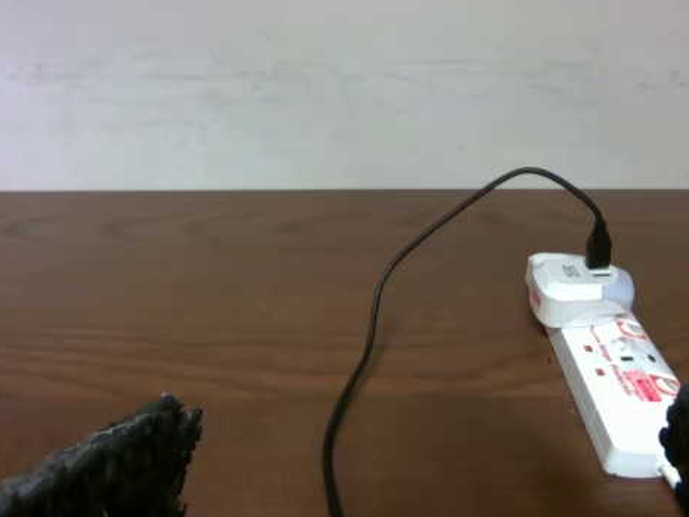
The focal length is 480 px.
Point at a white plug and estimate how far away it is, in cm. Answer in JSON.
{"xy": [621, 378], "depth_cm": 29.8}
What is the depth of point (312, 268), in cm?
45.8
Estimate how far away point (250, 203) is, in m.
0.582
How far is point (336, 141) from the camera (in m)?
0.585
